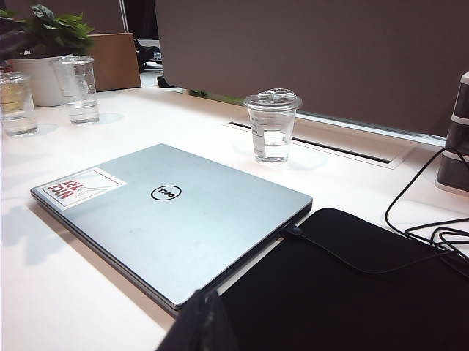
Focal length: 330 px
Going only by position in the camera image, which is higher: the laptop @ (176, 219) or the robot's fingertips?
the laptop @ (176, 219)
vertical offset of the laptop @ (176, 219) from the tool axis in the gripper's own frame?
down 168 mm
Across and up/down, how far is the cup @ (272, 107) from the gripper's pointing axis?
right 53 mm and down 99 mm
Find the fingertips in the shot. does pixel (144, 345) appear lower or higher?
lower
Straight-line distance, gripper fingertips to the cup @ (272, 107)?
445 mm
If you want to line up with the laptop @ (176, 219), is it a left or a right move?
left
